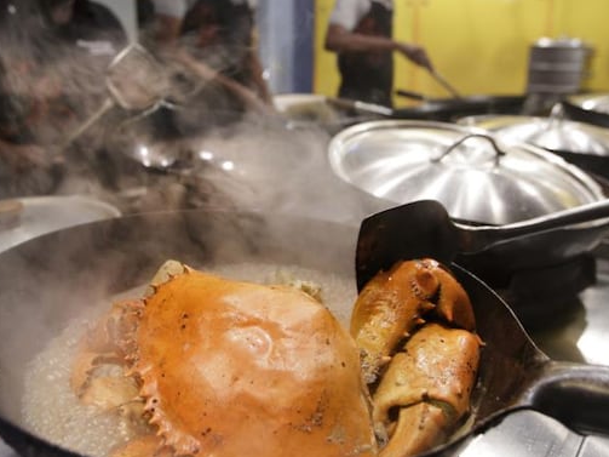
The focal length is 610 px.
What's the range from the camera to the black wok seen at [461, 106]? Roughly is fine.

1.6m or so.

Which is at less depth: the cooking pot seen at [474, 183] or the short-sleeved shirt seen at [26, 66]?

Pretty sure it's the cooking pot.

